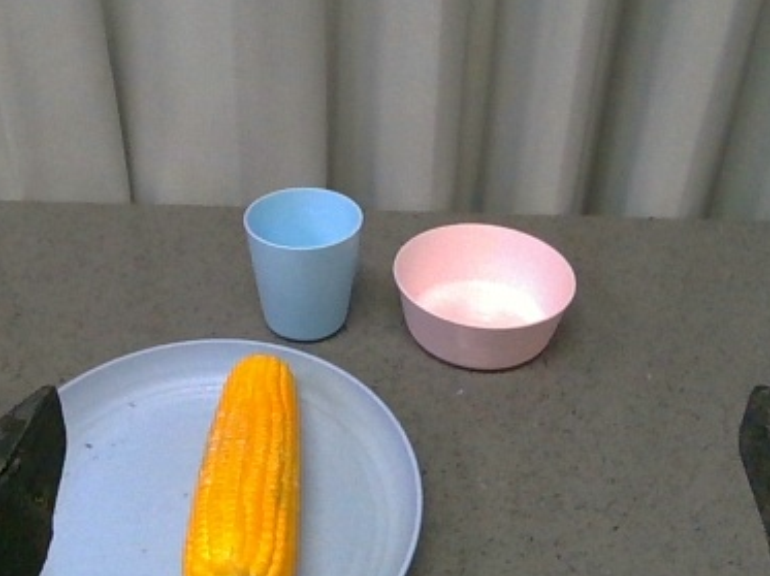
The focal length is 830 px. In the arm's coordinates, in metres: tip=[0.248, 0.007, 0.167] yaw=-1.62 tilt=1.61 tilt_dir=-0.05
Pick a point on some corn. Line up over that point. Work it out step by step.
Corn: at (242, 541)
Going straight down, the gripper lands: below the image
Gap right in the image ≈ -0.047 m
Gap up in the image ≈ 0.174 m
Image right, in the arm's axes = (cos(yaw), sin(yaw)) = (cos(-1.62), sin(-1.62)) = (-0.049, -0.999)
Image up, in the arm's axes = (-sin(yaw), cos(yaw)) = (0.999, -0.049)
Move = gap right × image right + gap up × image up = -0.047 × (-0.049, -0.999) + 0.174 × (0.999, -0.049) = (0.176, 0.038) m
Goal = tip + move = (0.248, 0.007) + (0.176, 0.038) = (0.424, 0.045) m
Distance to move = √(0.176² + 0.038²) = 0.180 m
Lined up before moving (within 0.02 m)? 0.180 ≥ 0.02, so no
